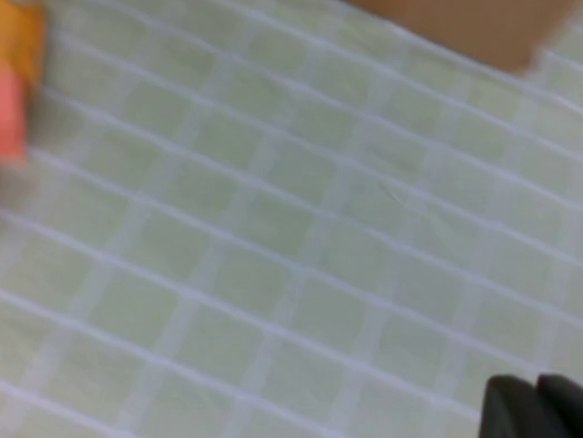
From where the picture was taken, pixel (523, 354) is about 39.5 cm away.
The z-distance from the camera to pixel (263, 76) is 44.1 cm.
In this image, the depth of pixel (188, 382) is roughly 34.0 cm.
